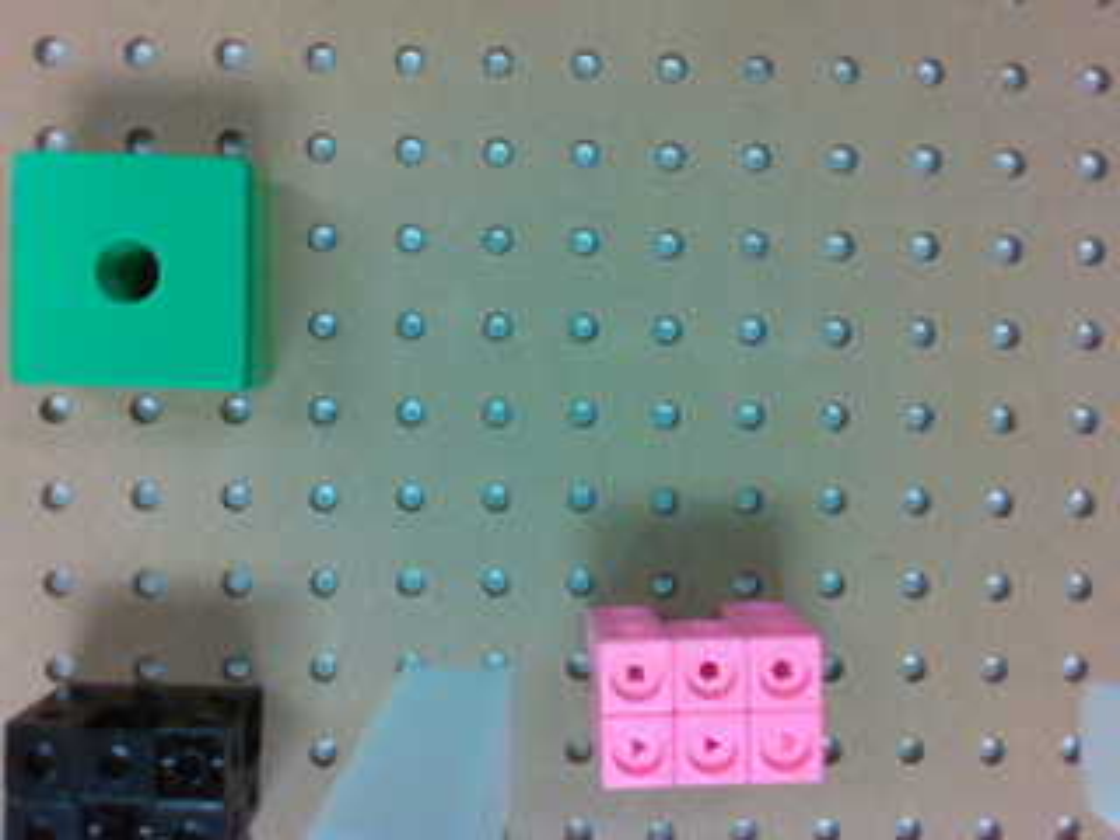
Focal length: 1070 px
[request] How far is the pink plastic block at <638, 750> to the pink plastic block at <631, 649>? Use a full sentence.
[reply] Going straight from the pink plastic block at <638, 750> to the pink plastic block at <631, 649> covers 0.027 m.
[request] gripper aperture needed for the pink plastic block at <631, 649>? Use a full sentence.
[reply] The breadth of the pink plastic block at <631, 649> is about 0.020 m.
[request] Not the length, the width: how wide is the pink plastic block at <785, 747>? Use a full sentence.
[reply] The pink plastic block at <785, 747> is approximately 0.019 m in width.
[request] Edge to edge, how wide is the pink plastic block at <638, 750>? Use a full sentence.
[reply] In reality, the pink plastic block at <638, 750> is 0.019 m wide.
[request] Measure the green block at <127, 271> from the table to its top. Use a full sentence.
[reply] The green block at <127, 271> rises 0.031 m from the table.
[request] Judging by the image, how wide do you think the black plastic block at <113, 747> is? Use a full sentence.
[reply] A gripper closing on the black plastic block at <113, 747> needs an opening of about 0.019 m.
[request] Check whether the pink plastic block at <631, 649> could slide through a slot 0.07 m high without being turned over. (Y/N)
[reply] Y
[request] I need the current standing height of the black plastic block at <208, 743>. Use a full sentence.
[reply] In this pose, the height of the black plastic block at <208, 743> is 0.037 m.
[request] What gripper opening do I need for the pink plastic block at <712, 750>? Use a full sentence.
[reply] The span of the pink plastic block at <712, 750> from edge to edge is 0.019 m.
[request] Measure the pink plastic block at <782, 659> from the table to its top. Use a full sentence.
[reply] In this pose, the height of the pink plastic block at <782, 659> is 0.040 m.
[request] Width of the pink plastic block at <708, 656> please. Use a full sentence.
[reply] Edge to edge, the pink plastic block at <708, 656> spans 0.019 m.
